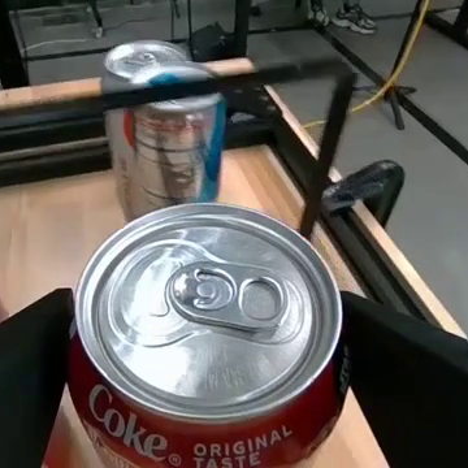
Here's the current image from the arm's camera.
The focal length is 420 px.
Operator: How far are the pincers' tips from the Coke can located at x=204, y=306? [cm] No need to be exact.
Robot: 2 centimeters.
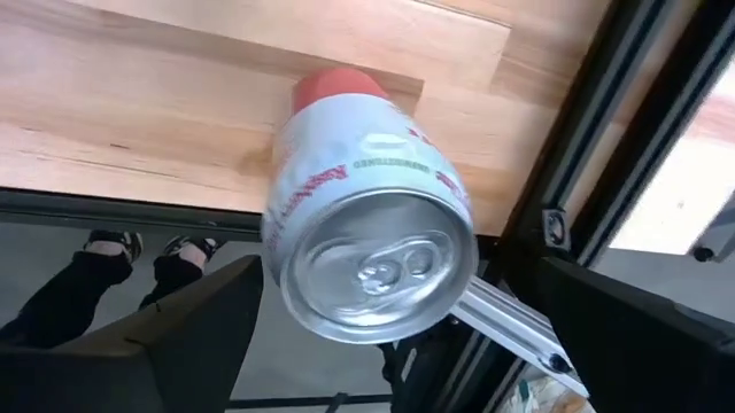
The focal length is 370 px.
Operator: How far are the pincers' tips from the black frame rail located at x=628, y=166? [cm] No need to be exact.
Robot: 21 centimeters.
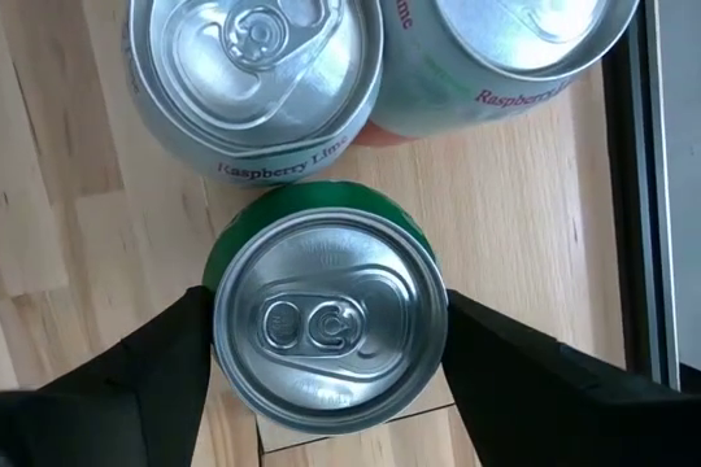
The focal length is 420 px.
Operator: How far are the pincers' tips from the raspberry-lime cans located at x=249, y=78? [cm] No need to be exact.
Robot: 6 centimeters.
